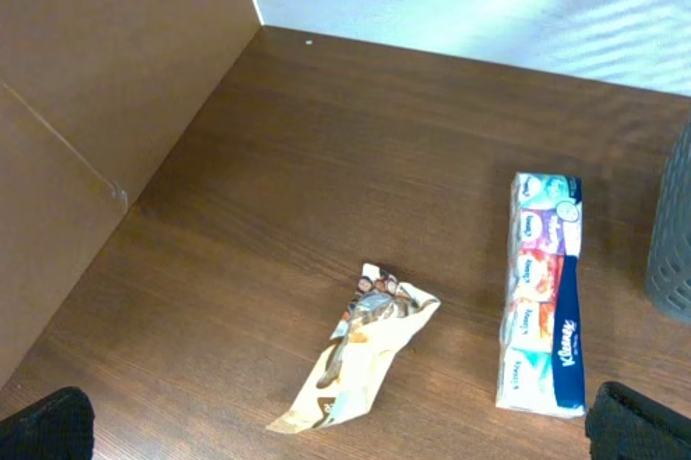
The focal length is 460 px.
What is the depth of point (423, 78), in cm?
70.5
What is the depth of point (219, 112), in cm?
73.5
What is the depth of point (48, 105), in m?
0.510
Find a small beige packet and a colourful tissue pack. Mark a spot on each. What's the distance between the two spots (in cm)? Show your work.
Small beige packet: at (391, 308), depth: about 48.0 cm
Colourful tissue pack: at (543, 371), depth: about 42.9 cm
Gap across the image: about 15.1 cm
Depth gap = 48.0 - 42.9 = 5.1 cm
Total distance = sqrt(gap across the image^2 + depth gap^2) = sqrt(15.1^2 + 5.1^2) = 15.9 cm
